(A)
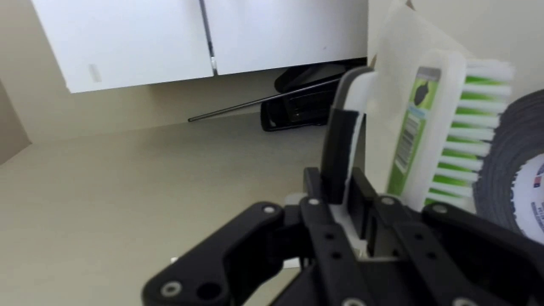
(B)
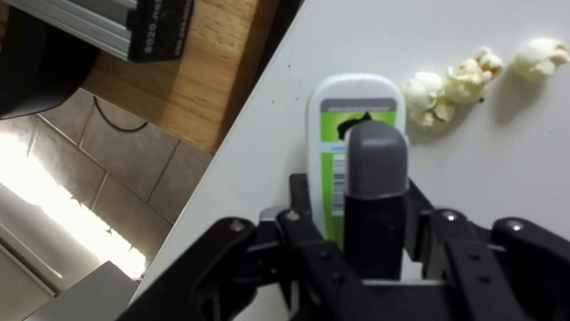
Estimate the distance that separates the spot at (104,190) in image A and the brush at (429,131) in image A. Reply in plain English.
roughly 1.37 metres

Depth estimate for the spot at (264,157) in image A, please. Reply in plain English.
That's 1.39 metres.

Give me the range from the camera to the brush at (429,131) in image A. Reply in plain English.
The brush at (429,131) in image A sits about 0.13 metres away.

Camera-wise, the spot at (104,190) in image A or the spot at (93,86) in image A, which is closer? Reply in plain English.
Should be the spot at (93,86) in image A.

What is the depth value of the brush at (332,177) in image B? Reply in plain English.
I'd estimate 0.16 metres.

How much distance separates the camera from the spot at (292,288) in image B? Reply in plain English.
0.11 metres from the camera.

